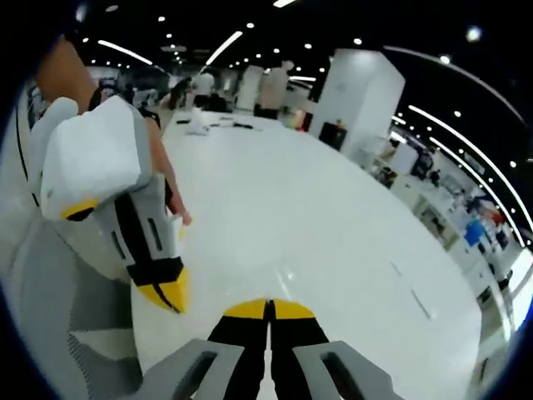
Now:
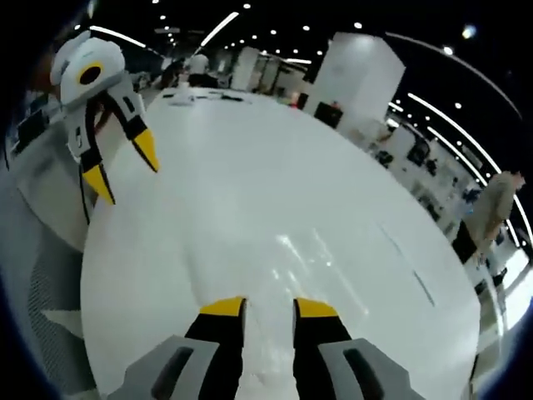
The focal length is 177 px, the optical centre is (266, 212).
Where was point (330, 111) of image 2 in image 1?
[335, 130]
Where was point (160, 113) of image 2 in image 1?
[178, 144]
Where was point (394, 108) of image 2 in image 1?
[396, 121]
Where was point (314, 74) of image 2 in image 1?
[318, 93]
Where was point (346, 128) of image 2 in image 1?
[351, 148]
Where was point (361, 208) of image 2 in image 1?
[363, 235]
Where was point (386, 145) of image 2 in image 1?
[390, 162]
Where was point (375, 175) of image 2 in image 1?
[377, 198]
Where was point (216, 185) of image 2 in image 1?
[240, 222]
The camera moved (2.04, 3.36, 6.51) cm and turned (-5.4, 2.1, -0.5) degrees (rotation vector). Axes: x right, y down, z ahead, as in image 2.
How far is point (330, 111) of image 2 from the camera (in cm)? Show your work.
Same point in image 1: (335, 130)
Lens distortion: too large to triangulate
Depth by eye ≈ 202.2 cm
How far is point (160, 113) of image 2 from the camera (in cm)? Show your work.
Same point in image 1: (178, 144)
Lens distortion: too large to triangulate
Depth by eye ≈ 50.0 cm
